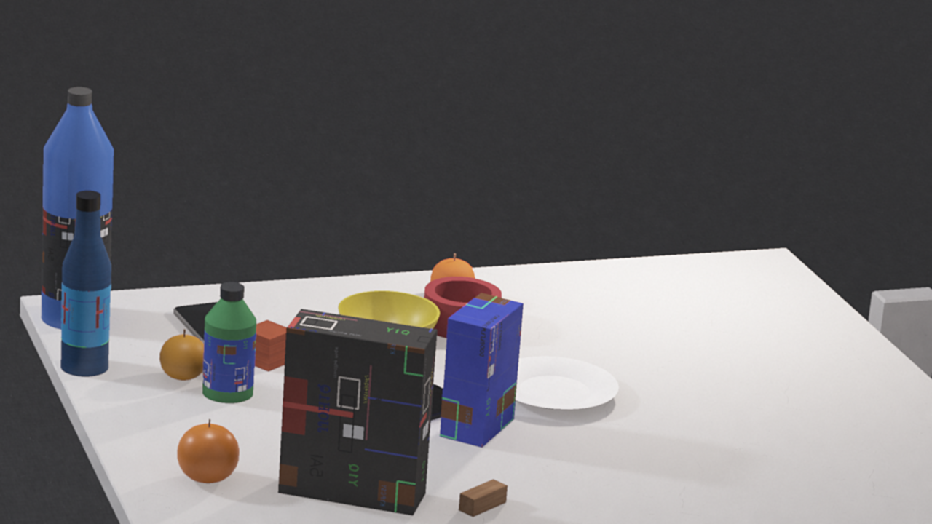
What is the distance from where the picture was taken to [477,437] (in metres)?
3.57

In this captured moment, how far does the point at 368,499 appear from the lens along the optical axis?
3396 mm

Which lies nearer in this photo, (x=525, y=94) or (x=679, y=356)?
(x=679, y=356)

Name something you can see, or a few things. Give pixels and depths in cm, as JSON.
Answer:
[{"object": "box", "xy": [357, 411], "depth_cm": 335.9}]

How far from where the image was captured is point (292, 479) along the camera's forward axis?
11.186 ft

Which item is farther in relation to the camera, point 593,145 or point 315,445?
point 593,145

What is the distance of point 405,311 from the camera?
3.88 meters

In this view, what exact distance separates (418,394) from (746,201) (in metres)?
3.63

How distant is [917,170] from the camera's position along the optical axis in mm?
7159

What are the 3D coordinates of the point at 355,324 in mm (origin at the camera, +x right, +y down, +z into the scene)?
(-125, 71, 3364)

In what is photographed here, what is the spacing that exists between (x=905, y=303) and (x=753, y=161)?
7.680 feet

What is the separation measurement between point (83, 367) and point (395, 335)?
20.48 inches

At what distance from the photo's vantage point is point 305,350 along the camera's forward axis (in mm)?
3347

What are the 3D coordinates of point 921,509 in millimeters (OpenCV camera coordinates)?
(537, 292, 3499)

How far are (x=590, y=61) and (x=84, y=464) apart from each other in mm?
2756

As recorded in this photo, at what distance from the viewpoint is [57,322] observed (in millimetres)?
3809

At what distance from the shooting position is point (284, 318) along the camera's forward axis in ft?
12.78
